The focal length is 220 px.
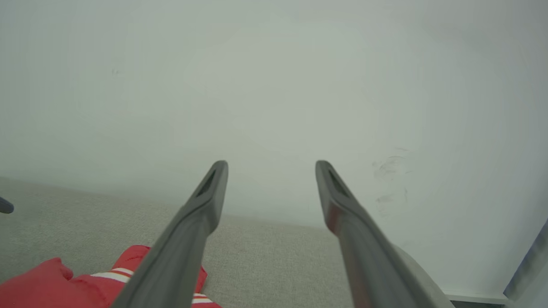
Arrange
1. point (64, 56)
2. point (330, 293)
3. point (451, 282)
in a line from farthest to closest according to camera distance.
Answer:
1. point (451, 282)
2. point (64, 56)
3. point (330, 293)

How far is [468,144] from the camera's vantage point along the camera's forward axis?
561mm

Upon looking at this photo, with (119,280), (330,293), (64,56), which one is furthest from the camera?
(64,56)

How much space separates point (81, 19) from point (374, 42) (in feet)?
2.29

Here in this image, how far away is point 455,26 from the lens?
48.4cm

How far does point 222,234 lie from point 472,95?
65.4 centimetres

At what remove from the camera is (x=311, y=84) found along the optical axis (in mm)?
530

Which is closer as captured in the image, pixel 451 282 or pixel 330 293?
pixel 330 293

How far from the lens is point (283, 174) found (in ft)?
1.95

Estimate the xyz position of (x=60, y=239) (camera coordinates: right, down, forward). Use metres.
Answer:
(-0.308, 0.123, 0.296)

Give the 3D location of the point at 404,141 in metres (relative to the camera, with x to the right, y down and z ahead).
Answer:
(0.332, -0.033, 0.563)

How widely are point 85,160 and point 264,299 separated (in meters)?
0.64

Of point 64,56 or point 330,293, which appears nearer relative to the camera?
point 330,293

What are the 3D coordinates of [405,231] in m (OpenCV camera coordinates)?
(0.380, 0.224, 0.635)

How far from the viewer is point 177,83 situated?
1.757 ft

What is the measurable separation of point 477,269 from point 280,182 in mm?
693

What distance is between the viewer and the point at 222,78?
0.53 m

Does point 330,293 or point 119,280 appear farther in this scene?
point 330,293

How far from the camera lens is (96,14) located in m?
0.49

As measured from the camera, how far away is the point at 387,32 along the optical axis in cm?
49.3

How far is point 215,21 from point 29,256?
53.1cm

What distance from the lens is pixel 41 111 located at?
0.56 metres

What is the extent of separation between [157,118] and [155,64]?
0.435 ft
